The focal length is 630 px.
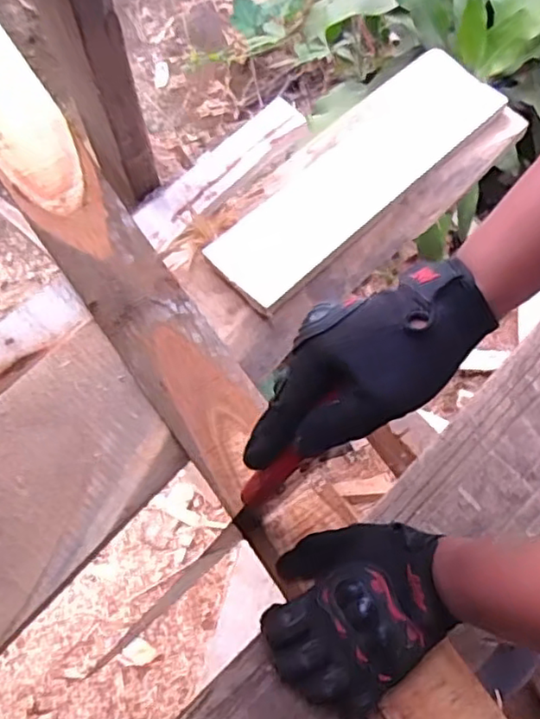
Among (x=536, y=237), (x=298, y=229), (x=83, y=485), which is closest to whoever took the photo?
(x=536, y=237)

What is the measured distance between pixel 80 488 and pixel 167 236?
269mm

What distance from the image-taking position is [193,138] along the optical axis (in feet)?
7.43

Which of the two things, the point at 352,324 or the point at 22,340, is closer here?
the point at 352,324

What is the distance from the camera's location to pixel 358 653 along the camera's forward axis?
46.5 cm

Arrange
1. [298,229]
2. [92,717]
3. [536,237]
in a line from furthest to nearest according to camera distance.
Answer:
[92,717], [298,229], [536,237]

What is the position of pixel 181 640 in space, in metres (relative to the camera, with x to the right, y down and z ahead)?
(-0.161, 0.534, 1.224)

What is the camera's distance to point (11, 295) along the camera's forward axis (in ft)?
7.00

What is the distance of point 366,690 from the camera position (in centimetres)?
46.2

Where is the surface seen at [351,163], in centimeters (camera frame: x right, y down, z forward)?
(9.3, -21.5, 69.4)

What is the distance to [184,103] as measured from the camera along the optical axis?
226.1 centimetres

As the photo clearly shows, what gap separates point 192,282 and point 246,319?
0.07m

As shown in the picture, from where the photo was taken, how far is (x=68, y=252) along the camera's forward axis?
2.105ft

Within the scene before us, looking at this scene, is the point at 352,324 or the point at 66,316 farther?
the point at 66,316

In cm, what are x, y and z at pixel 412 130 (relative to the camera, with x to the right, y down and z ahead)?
(16.5, -25.9, 70.6)

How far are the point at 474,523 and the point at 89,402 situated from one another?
1.216 ft

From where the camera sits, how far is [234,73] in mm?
2192

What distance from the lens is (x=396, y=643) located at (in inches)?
17.82

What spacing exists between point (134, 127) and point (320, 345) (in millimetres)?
358

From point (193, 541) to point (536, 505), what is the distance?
37.89 inches

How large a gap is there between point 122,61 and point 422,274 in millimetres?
320

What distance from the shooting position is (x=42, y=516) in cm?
58.1

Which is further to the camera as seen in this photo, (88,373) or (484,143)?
(484,143)
